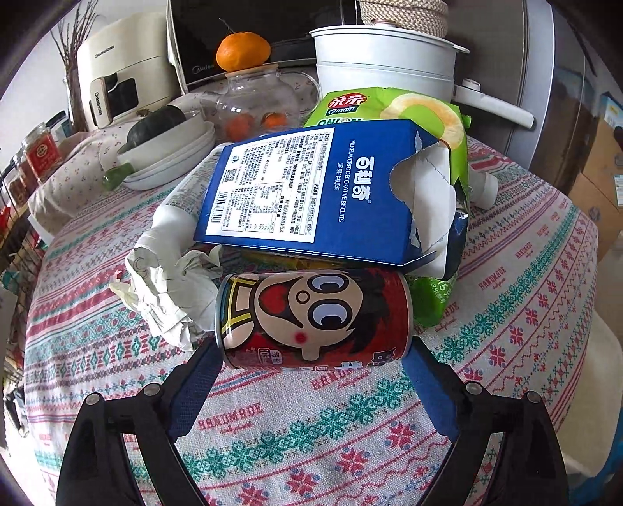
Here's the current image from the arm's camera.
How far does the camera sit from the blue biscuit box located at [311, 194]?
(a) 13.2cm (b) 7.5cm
(a) 13.2cm
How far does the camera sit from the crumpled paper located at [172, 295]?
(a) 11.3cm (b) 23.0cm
(a) 11.3cm
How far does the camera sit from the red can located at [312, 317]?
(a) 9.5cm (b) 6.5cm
(a) 9.5cm
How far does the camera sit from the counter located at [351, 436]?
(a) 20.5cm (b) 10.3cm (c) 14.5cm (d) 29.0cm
(b) 10.3cm
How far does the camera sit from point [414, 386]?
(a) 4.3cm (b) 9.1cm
(b) 9.1cm
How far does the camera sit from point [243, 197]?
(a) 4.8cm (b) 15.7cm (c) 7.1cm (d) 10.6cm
(b) 15.7cm
